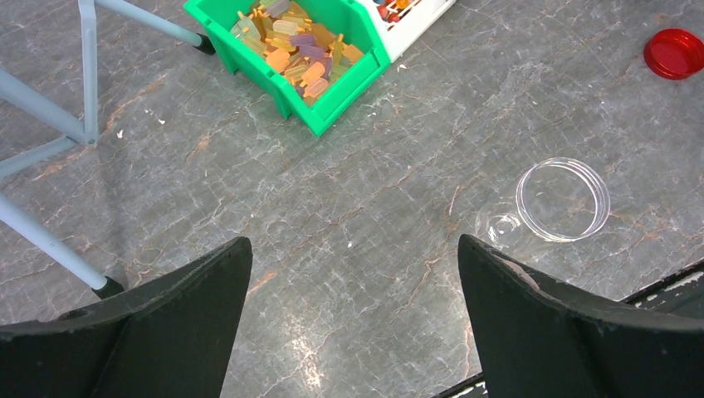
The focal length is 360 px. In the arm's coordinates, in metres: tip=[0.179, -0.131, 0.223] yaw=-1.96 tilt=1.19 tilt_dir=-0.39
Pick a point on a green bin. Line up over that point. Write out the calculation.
Green bin: at (321, 116)
Going straight down, the gripper lands at: (357, 285)
Error right in the picture ≈ -0.034 m
Error up in the picture ≈ 0.165 m
Picture right, in the arm's axes = (cos(yaw), sin(yaw)) = (cos(-1.96), sin(-1.96)) = (-0.379, -0.925)
Picture up, in the arm's axes = (-sin(yaw), cos(yaw)) = (0.925, -0.379)
Move = error right × picture right + error up × picture up = -0.034 × (-0.379, -0.925) + 0.165 × (0.925, -0.379) = (0.166, -0.031) m
Target = tip + move = (0.179, -0.131) + (0.166, -0.031) = (0.345, -0.162) m
Distance to move = √(0.166² + (-0.031)²) = 0.169 m
Lined up already (within 0.02 m)? 0.169 ≥ 0.02, so no
